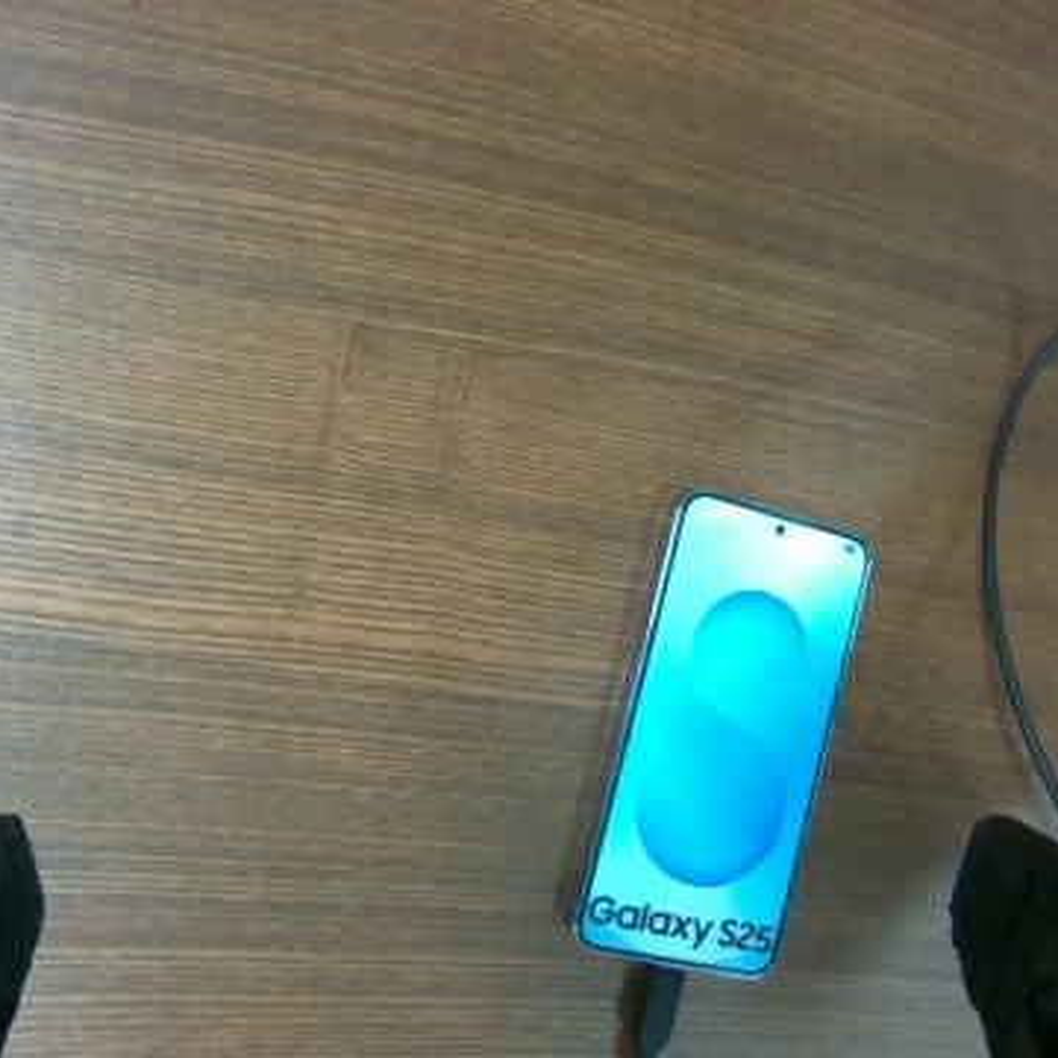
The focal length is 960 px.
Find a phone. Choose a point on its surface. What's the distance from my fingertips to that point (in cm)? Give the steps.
Where the fingertips would meet: at (497, 869), depth ≈ 9.5 cm
Phone: at (762, 583), depth ≈ 30.4 cm
Ahead = object depth - fingertip depth = 30.4 - 9.5 = 20.9 cm
Right of the fingertips ≈ 8.2 cm
Down from the fingertips ≈ -1.7 cm
Distance = √(ahead² + right² + down²) = √(20.9² + 8.2² + (-1.7)²) = 22.5 cm
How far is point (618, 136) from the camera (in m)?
0.302
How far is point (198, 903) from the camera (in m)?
0.268
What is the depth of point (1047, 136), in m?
0.345
